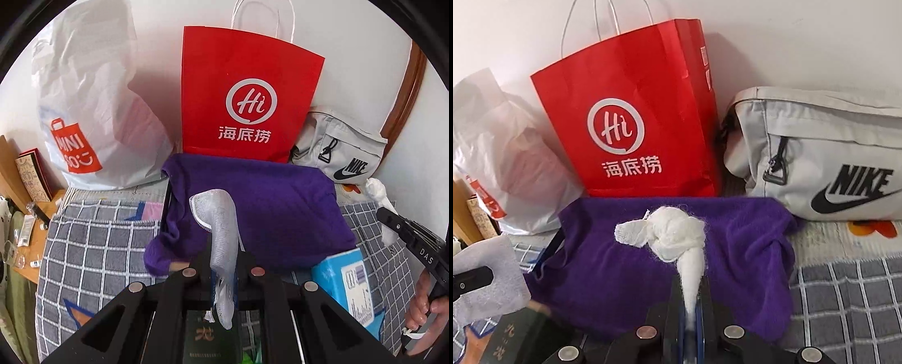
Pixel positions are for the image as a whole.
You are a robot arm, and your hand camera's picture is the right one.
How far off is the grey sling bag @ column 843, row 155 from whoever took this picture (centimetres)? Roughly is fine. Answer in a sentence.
Seen from the camera, the grey sling bag @ column 843, row 155 lies at a depth of 25 centimetres.
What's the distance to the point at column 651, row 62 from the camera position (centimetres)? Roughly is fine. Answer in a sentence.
Seen from the camera, the point at column 651, row 62 lies at a depth of 27 centimetres.
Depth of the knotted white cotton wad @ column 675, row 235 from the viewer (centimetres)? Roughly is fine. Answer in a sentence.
The camera is separated from the knotted white cotton wad @ column 675, row 235 by 12 centimetres.
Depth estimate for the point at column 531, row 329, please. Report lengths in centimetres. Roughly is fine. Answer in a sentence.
The picture puts the point at column 531, row 329 at a depth of 20 centimetres.
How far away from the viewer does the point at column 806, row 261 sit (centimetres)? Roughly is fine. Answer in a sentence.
The distance from the camera to the point at column 806, row 261 is 26 centimetres.
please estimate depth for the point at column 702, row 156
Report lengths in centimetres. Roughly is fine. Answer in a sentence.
Along the camera's viewing axis, the point at column 702, row 156 is 33 centimetres out.
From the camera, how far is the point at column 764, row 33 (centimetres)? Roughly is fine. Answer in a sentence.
The estimated depth of the point at column 764, row 33 from the camera is 32 centimetres.
